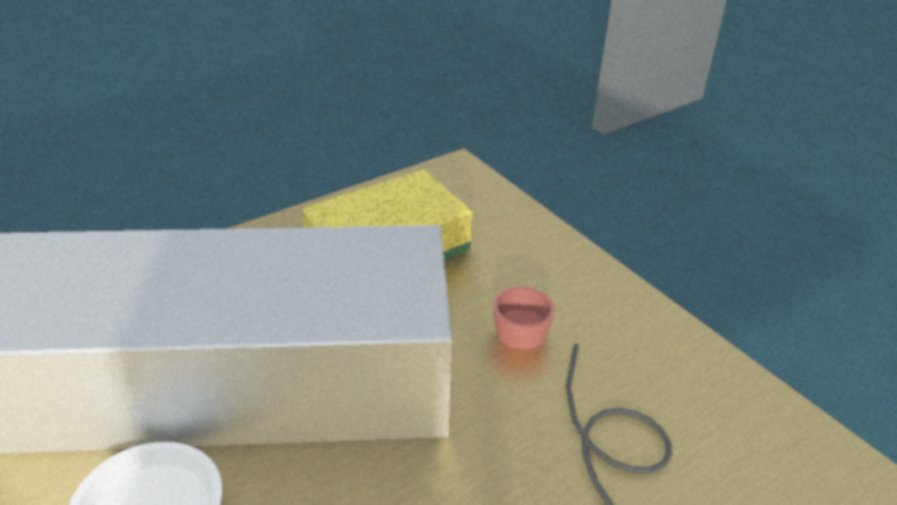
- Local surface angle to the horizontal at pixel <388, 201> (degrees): 0
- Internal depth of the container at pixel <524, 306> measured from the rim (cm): 1.3
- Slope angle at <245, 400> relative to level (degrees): 90
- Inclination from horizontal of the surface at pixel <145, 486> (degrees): 0
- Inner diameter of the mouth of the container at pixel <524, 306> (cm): 2.9
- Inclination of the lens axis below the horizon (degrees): 38
